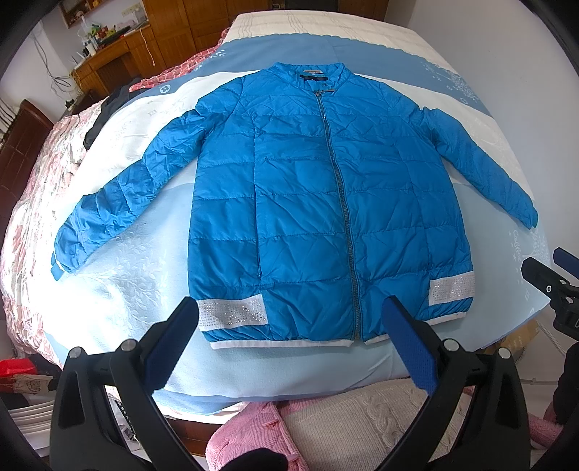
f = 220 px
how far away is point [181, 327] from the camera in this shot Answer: ~91 millimeters
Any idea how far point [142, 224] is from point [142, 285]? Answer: ~110 millimeters
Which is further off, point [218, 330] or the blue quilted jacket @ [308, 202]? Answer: The blue quilted jacket @ [308, 202]
